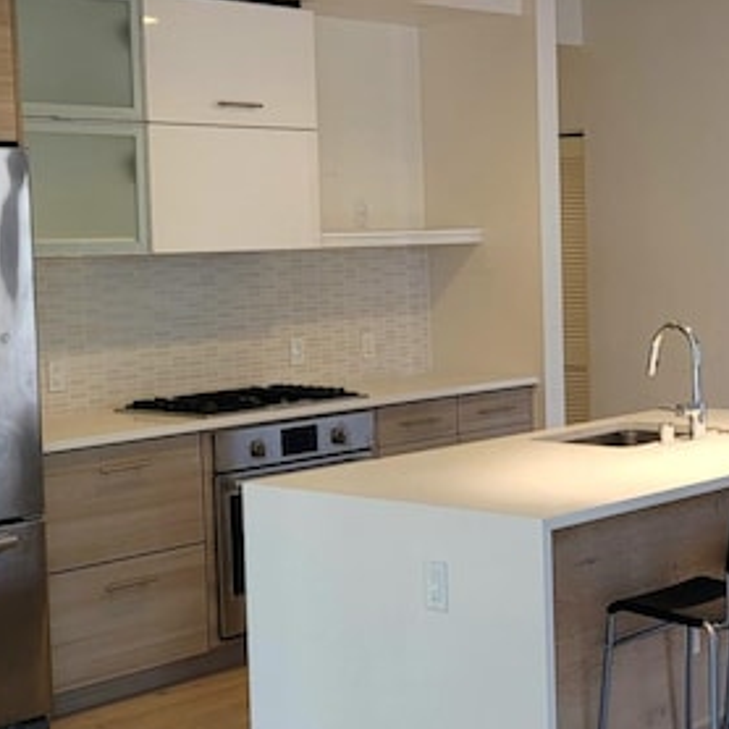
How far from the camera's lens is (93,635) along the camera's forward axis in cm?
521

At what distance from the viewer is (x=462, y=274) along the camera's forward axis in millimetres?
6858

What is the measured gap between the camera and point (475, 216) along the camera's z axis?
22.1 feet

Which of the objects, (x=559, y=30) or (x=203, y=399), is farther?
(x=559, y=30)

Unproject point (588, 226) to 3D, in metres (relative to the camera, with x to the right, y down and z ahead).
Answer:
(1.10, -0.68, 7.81)

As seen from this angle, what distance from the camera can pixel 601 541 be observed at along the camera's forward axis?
393 cm

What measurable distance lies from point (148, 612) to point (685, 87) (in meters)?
3.60

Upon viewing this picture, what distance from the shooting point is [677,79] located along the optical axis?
733 centimetres

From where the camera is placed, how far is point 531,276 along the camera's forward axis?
658cm

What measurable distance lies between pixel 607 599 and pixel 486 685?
1.68 feet

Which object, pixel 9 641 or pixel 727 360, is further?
pixel 727 360

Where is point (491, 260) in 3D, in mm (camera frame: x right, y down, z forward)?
(535, -436, 6730)

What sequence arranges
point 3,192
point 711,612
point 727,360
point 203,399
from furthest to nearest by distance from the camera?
point 727,360 > point 203,399 > point 3,192 > point 711,612

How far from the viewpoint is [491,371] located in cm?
677

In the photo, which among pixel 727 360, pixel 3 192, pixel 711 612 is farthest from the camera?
pixel 727 360

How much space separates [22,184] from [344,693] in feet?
6.09

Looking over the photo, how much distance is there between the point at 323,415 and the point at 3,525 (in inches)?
53.1

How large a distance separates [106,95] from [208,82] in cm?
38

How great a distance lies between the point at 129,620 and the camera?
5.30 meters

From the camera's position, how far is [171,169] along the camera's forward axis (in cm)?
558

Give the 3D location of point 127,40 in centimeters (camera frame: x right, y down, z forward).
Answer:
(-79, -109, 553)

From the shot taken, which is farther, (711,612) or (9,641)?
(9,641)

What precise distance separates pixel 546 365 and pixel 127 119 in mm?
2079
